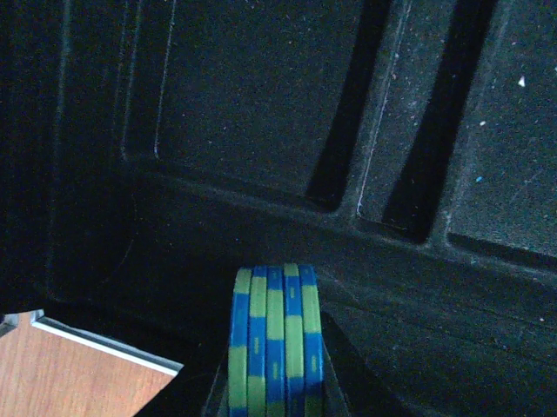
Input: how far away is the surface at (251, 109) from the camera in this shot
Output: 105 mm
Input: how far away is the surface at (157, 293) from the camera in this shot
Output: 110 mm
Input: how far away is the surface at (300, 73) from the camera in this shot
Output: 101 mm
